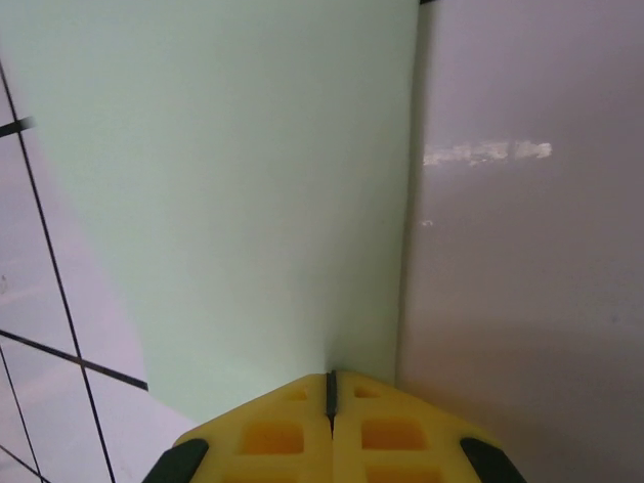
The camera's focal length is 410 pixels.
point (484, 66) depth estimate:
6 cm
excess range of point (13, 439) relative to point (390, 337):
18 cm
lens-to-point (371, 94) distance:
8 cm
point (567, 370) depth estimate:
7 cm
depth to point (367, 39):
7 cm
